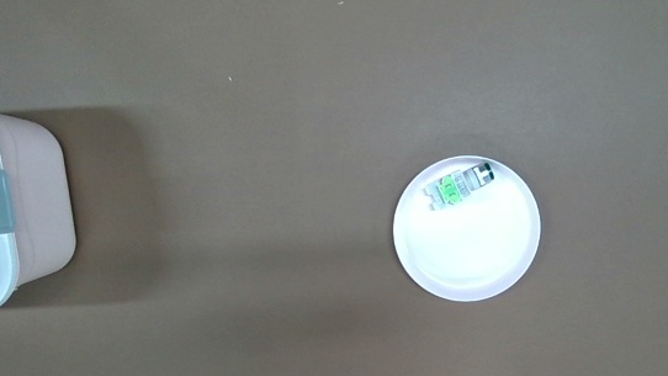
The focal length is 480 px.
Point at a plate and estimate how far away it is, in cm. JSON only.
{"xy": [466, 250], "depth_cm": 61.7}
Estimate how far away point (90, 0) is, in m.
0.59
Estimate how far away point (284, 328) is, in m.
0.64
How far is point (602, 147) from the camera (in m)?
0.60
